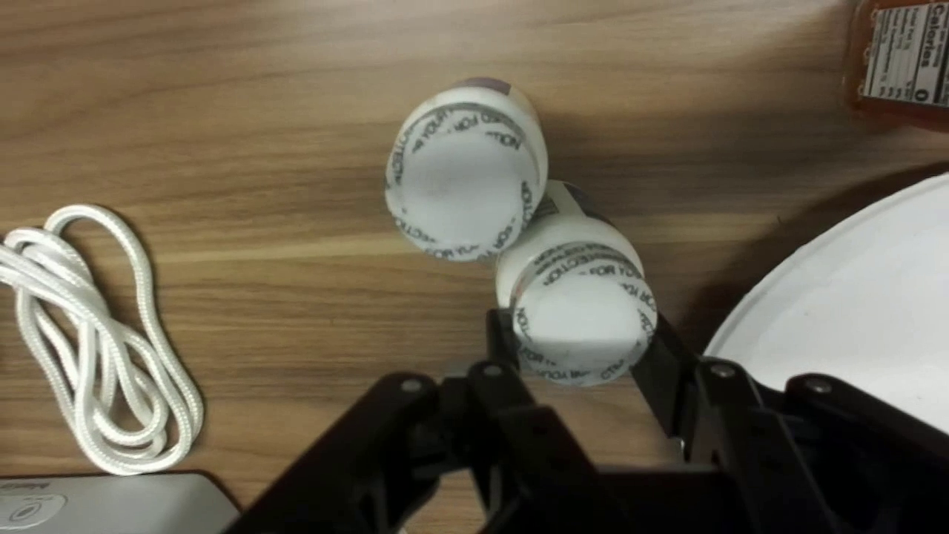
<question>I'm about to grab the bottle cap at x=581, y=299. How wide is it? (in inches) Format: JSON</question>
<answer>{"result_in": 1.5}</answer>
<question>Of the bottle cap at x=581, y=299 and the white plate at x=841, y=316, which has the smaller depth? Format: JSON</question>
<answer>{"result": "bottle cap"}</answer>
